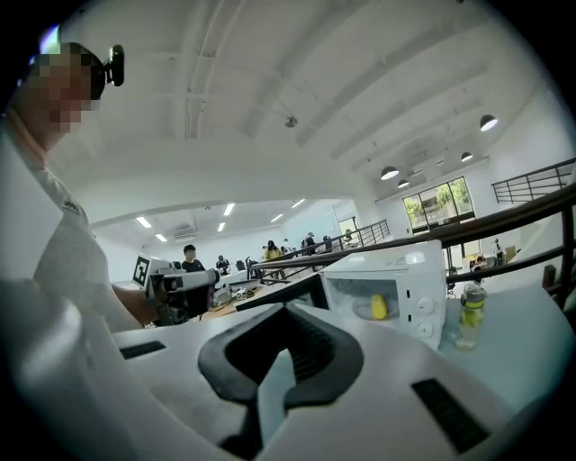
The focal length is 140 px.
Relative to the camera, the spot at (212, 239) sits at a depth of 5393 mm.
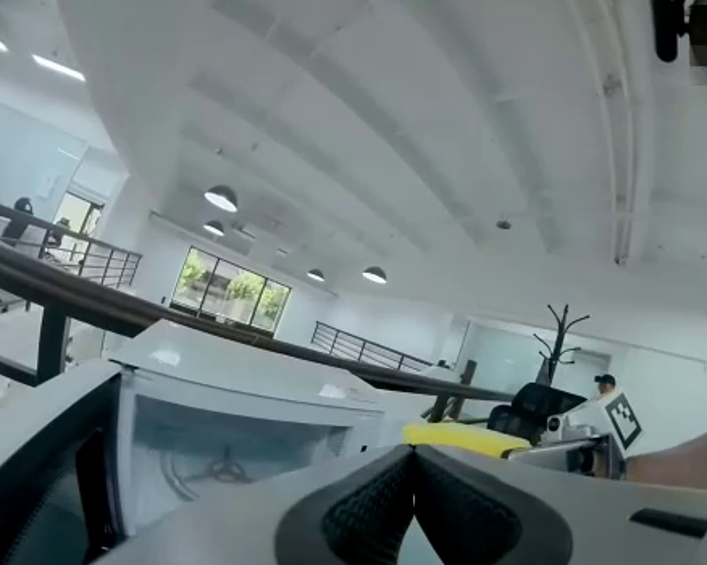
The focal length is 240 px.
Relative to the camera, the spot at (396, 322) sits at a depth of 5457 mm.
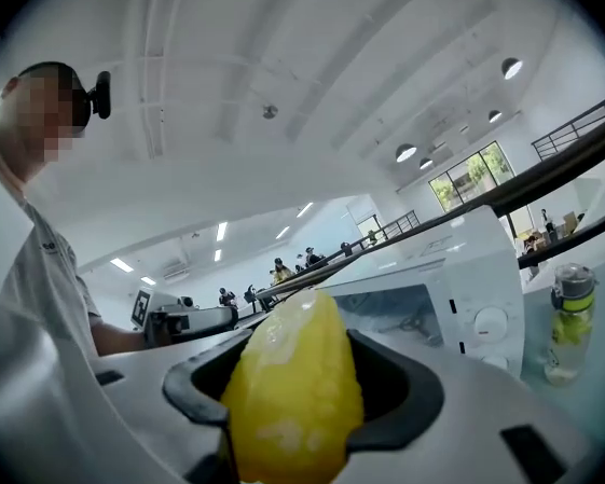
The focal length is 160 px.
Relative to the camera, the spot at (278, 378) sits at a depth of 59 mm.
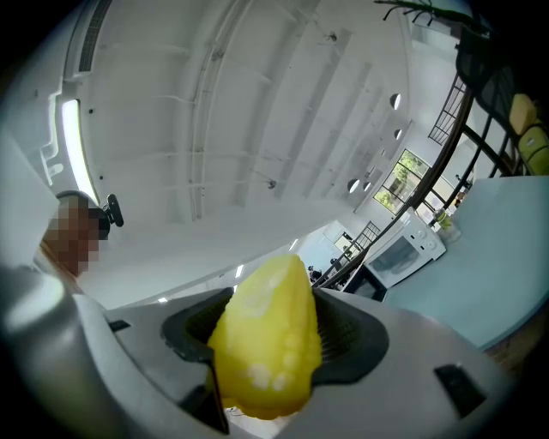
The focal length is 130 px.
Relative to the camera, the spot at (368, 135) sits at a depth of 3921 mm.
